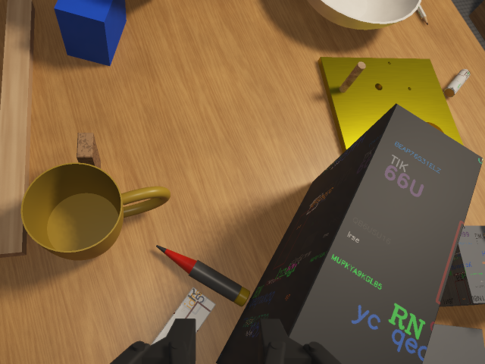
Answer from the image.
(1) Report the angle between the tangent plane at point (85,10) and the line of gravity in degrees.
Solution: 90°.
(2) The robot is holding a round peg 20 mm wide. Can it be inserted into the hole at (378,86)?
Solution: No.
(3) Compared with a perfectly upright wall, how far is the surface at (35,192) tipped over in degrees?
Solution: 1°.
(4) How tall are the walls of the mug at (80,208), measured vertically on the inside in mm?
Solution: 57 mm.
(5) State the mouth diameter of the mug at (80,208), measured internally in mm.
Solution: 70 mm.
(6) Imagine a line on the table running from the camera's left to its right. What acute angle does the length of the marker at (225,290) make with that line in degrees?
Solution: 28°.
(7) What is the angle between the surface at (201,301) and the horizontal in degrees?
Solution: 0°.
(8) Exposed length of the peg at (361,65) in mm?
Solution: 46 mm.
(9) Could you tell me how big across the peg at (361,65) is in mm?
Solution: 10 mm.
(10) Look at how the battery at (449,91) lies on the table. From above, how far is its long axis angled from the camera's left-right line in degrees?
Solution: 48°.
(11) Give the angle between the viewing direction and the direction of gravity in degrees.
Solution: 25°.
